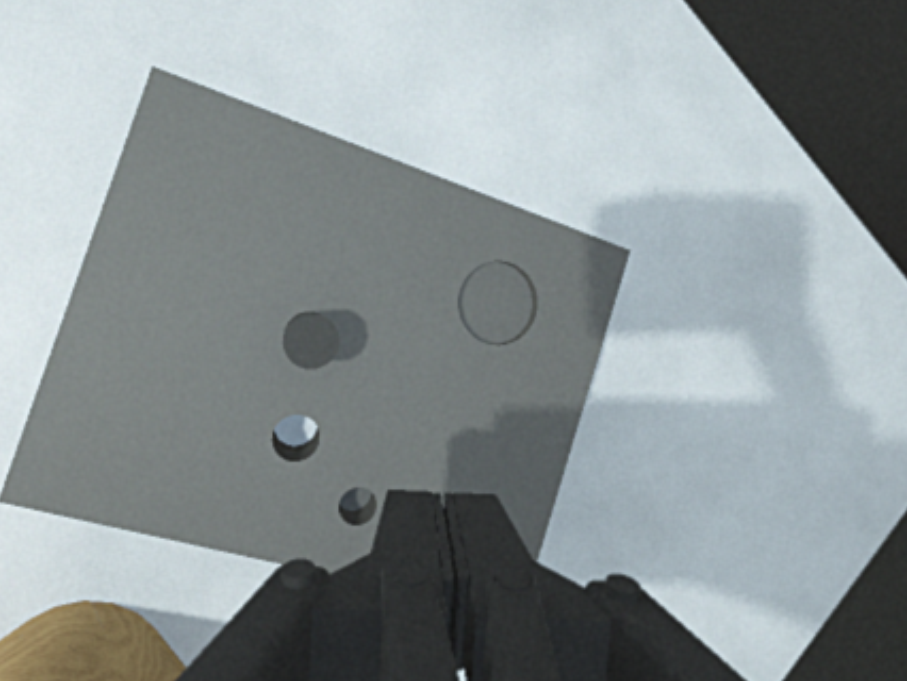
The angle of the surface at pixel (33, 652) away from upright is 0°.
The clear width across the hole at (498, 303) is 2.5 centimeters.
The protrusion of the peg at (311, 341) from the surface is 1.6 centimeters.
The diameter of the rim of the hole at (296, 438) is 1.3 centimeters.
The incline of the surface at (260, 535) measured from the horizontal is 0°.
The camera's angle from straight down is 17°.
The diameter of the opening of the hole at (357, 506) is 1.1 centimeters.
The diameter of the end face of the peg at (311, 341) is 1.4 centimeters.
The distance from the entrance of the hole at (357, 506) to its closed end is 1.1 centimeters.
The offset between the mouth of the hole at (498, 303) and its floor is 0.4 centimeters.
